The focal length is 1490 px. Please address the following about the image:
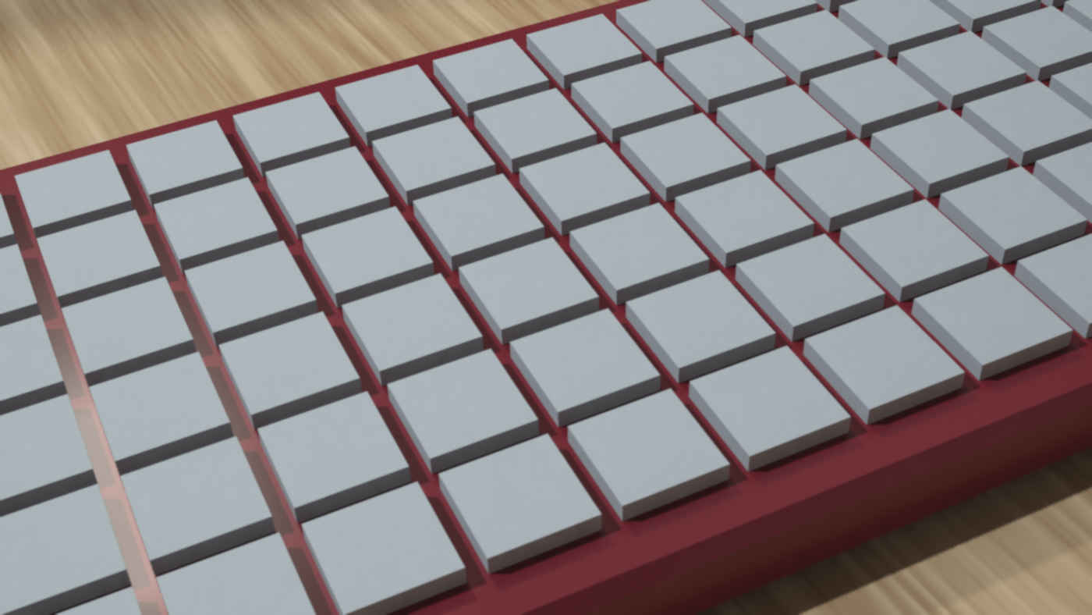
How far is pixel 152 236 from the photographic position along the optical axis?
0.24 meters

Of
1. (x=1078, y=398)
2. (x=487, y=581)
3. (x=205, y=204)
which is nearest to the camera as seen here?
(x=487, y=581)

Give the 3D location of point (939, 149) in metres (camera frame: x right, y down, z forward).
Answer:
(0.065, -0.026, 0.248)

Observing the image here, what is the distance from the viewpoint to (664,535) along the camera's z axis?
191mm

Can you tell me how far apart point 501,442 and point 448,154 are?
66 millimetres

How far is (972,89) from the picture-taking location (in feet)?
0.85

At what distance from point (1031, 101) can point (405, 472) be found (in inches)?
5.18

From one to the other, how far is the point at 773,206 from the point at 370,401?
0.243 feet

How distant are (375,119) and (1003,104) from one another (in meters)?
0.11

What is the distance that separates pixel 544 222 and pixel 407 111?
0.04 meters

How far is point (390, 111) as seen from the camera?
0.26 metres

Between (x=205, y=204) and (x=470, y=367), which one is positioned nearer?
(x=470, y=367)

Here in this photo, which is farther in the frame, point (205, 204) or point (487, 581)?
point (205, 204)

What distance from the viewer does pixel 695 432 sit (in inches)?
7.90

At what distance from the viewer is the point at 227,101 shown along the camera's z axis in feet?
0.97

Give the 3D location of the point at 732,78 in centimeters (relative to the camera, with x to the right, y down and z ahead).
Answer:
(3.3, -4.1, 26.6)

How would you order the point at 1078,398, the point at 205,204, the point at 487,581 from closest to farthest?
the point at 487,581
the point at 1078,398
the point at 205,204

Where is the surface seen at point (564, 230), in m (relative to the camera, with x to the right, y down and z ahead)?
(0.003, -0.012, 0.238)

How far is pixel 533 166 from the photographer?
0.812 ft

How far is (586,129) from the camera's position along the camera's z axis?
255 millimetres

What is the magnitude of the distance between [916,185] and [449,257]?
7.8 centimetres

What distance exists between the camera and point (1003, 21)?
277mm
